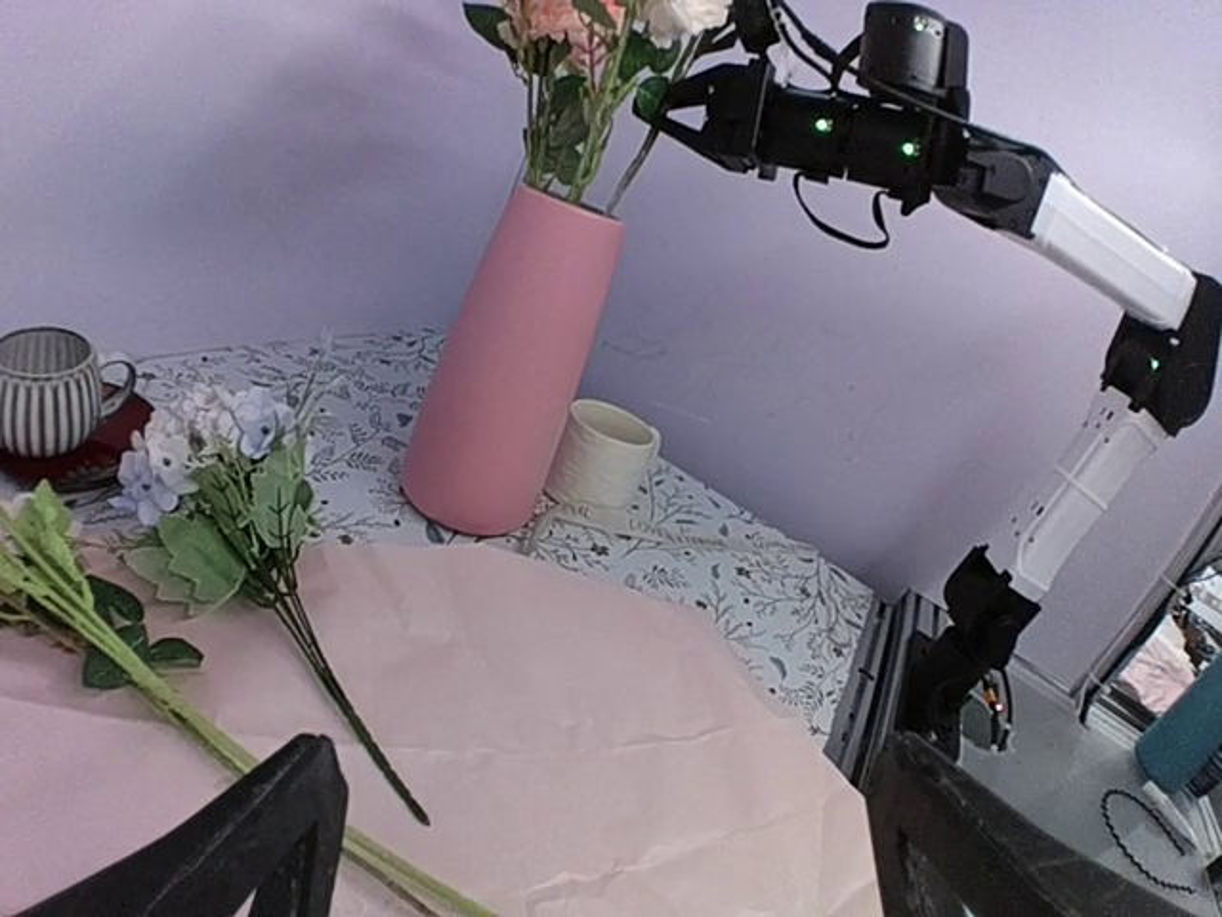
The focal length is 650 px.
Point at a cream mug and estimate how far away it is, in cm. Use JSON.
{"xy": [608, 447], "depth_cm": 59.7}
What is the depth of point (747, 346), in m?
0.814
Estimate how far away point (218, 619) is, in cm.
33.7
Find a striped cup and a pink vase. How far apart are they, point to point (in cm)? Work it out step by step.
Striped cup: at (52, 405), depth ≈ 33.4 cm
Pink vase: at (489, 425), depth ≈ 47.8 cm
Difference in the image plane ≈ 29.3 cm
Depth difference = 47.8 - 33.4 = 14.4 cm
Distance = sqrt(difference in the image plane^2 + depth difference^2) = sqrt(29.3^2 + 14.4^2) = 32.6 cm
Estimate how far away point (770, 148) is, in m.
0.382
